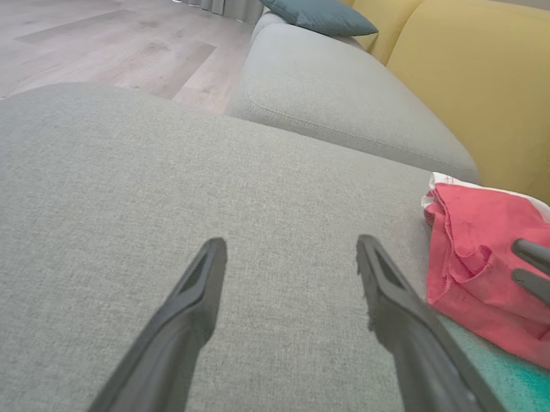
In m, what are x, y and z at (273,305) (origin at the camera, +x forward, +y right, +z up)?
(0.208, -0.001, -0.063)

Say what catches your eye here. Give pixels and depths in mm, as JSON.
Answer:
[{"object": "garment", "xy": [485, 258], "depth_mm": 227}, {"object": "yellow backrest", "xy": [533, 88], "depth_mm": 670}]

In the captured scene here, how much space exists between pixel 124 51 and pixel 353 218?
5.796ft

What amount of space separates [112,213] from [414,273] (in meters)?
0.235

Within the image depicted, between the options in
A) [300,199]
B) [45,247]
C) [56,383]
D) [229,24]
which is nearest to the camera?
[56,383]

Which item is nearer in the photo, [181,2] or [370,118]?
[370,118]

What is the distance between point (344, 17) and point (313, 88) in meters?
1.142

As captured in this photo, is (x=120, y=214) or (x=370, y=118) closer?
(x=120, y=214)

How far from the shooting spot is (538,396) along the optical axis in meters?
0.203

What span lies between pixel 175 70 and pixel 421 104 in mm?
1200

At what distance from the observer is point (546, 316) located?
0.210 meters

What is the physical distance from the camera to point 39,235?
8.23 inches

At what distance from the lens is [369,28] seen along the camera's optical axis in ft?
5.407

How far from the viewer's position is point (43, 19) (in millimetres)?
1724

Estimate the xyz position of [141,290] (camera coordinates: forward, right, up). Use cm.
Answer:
(19.5, -7.8, -5.0)

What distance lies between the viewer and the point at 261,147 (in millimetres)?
382

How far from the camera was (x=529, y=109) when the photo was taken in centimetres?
66.4

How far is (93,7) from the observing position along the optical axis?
2.182 metres
